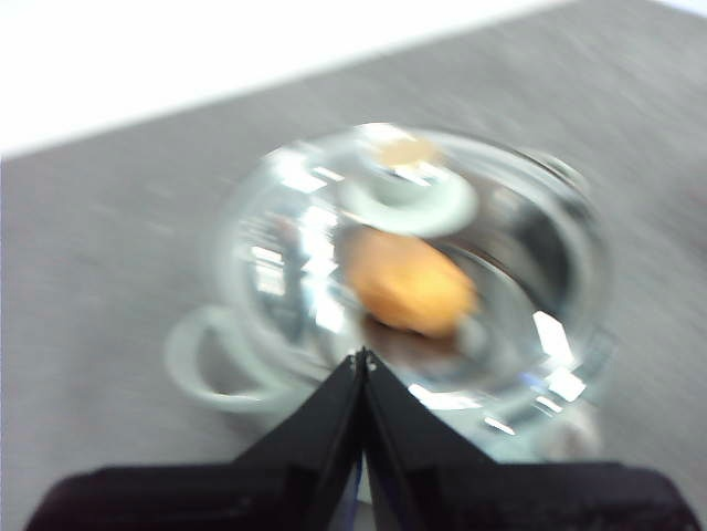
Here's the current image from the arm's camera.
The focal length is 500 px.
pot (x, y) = (409, 278)
